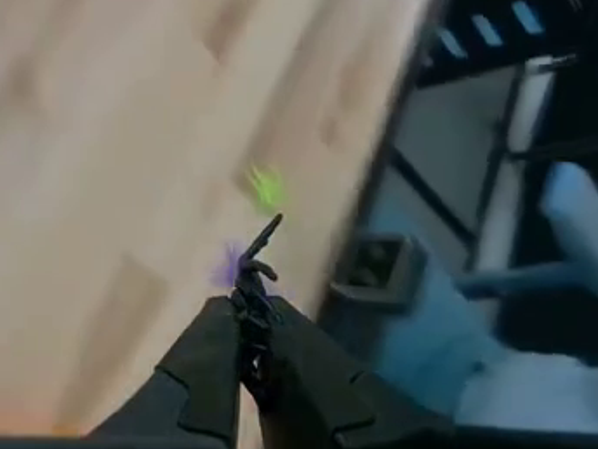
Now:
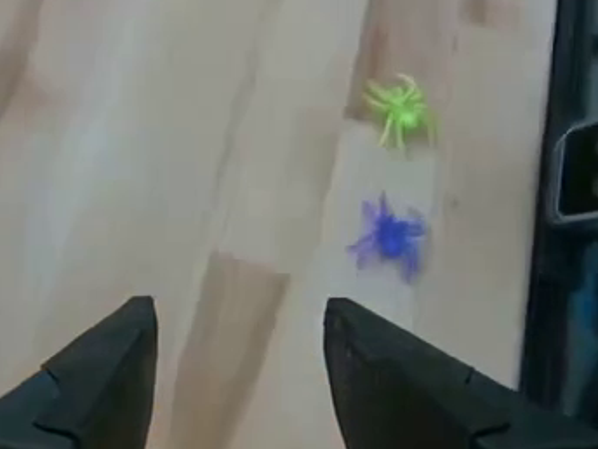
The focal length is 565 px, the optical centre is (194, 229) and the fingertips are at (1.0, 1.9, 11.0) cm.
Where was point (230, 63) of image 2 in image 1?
[170, 124]
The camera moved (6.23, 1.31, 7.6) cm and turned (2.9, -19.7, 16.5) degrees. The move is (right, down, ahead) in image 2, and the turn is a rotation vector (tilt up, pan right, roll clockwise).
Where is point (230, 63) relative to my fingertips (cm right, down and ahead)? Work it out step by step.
Same point in image 1: (170, 124)
Lens distortion: small
With the camera's turn undone = (170, 124) rotated by (-2.9, 19.7, -16.5) degrees = (340, 133)
Parallax in x = 340 − 230 = 110 px
Pixels from centre = 340 − 194 = 146 px
Depth = (focal length × move right − pixels from centre × move ahead) / parallax = (565 × 6.23 − 146 × 7.6) / 110 = (3519.95 − 1109.6) / 110 = 2410.35 / 110 = 21.9 cm
Right of the camera = (x − centre x) × depth / focal length = (230 − 194) × 21.9 / 565 = 1.4 cm
Down from the camera = (y − centre y) × depth / focal length = (63 − 229) × 21.9 / 565 = -6.4 cm
Offset = (right, down, depth) − fingertips = (1.4, -6.4, 21.9) − (1.0, 1.9, 11.0) = (0.4, -8.3, 10.9) cm
Would closing now pinch that exact spot? no
